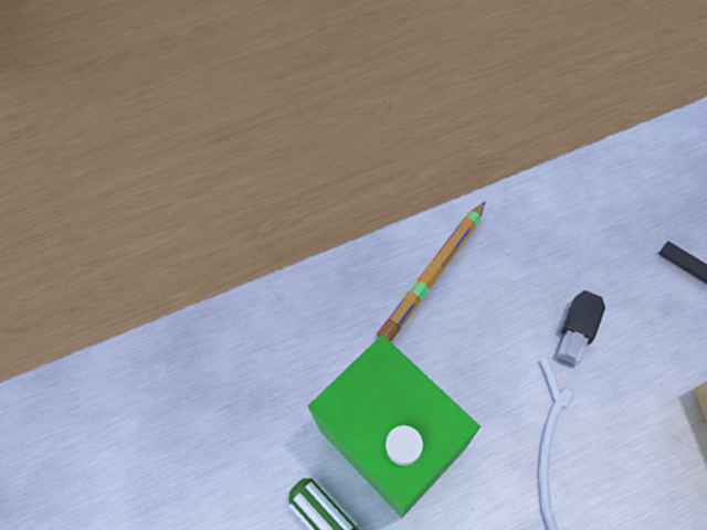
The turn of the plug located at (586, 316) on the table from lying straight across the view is 63°.
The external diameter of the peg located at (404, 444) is 0.015 meters.
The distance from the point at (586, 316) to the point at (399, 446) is 0.145 meters.
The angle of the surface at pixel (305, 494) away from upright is 83°.
